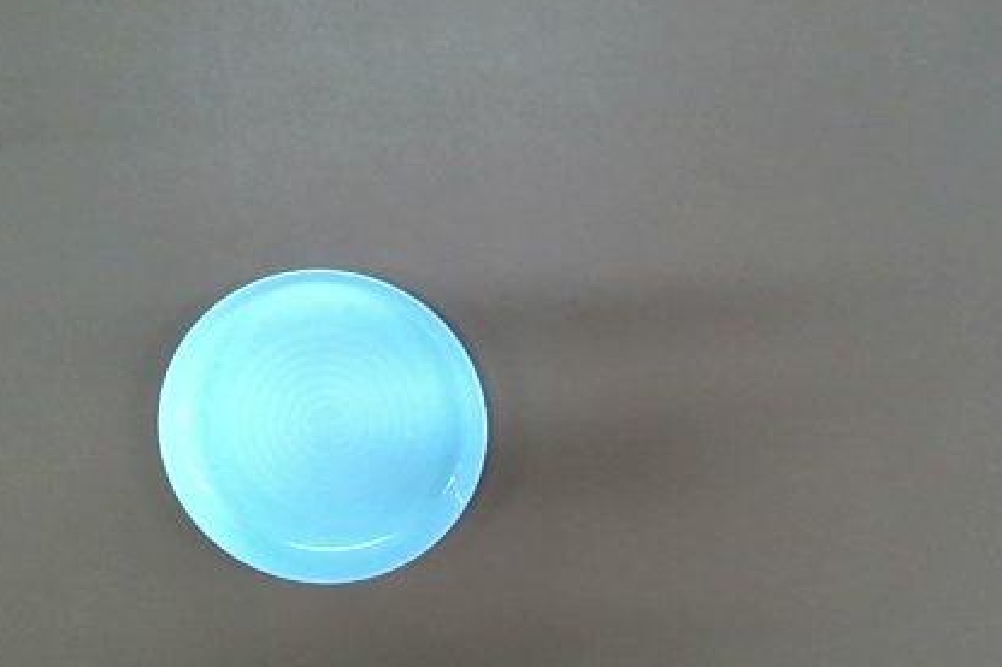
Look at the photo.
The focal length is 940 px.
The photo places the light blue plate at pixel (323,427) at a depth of 54.3 cm.
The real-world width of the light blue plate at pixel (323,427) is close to 18.8 cm.
